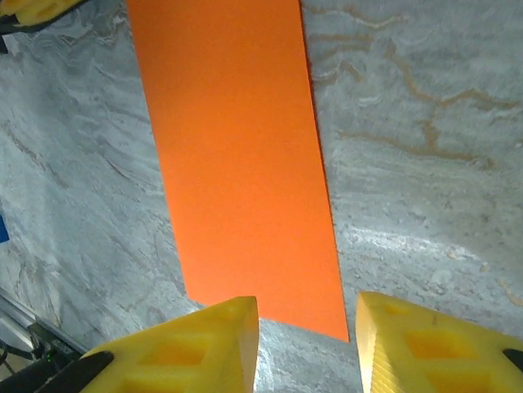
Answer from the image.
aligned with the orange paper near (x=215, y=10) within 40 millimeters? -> nope
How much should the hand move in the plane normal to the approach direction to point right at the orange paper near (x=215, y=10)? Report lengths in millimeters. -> 35 millimeters left, then 68 millimeters up
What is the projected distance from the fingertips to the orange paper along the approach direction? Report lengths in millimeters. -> about 85 millimeters
